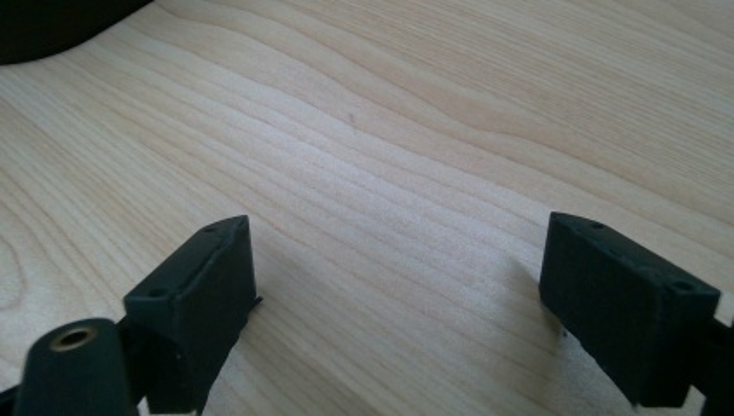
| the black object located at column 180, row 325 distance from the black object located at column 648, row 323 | 0.085 metres. |
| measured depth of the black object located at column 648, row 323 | 0.068 metres. |
